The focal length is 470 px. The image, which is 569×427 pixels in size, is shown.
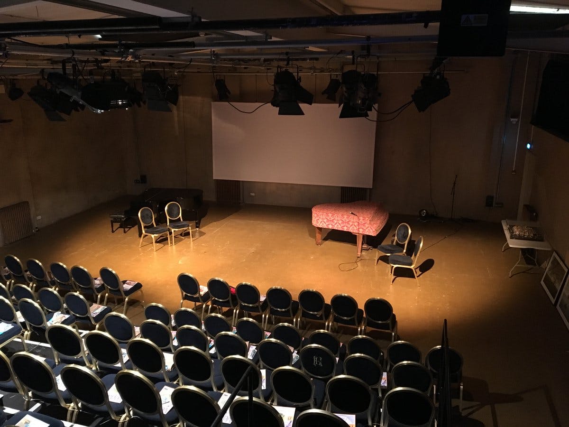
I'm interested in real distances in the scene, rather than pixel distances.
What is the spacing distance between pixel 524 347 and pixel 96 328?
5.87 m

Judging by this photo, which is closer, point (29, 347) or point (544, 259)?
point (29, 347)

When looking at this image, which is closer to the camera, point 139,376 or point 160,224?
point 139,376

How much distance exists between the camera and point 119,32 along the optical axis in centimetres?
322

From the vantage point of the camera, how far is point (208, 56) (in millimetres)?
7828

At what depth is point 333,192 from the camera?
1323cm

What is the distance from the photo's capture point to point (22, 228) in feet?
36.0

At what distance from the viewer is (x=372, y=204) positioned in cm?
1033

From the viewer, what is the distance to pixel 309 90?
12.8 m

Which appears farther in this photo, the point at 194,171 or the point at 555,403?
the point at 194,171

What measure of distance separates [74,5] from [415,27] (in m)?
4.04

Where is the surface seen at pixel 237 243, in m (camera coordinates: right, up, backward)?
(-1.07, -0.67, -10.61)

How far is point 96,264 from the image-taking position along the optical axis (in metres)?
9.46

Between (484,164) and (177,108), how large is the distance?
8.76 m

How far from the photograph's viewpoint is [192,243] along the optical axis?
10.6 m

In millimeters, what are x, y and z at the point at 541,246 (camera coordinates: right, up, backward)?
(4594, -597, -8328)

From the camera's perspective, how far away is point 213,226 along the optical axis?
469 inches

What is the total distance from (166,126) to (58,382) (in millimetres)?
10231

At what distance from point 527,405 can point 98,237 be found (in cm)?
935

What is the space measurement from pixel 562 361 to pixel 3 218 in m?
11.0

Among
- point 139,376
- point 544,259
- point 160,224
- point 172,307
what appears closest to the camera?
point 139,376

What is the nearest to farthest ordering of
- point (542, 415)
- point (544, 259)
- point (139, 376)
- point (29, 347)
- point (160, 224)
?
point (139, 376) → point (542, 415) → point (29, 347) → point (544, 259) → point (160, 224)

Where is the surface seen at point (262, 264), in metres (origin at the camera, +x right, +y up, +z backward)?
(-0.45, -1.04, -9.41)
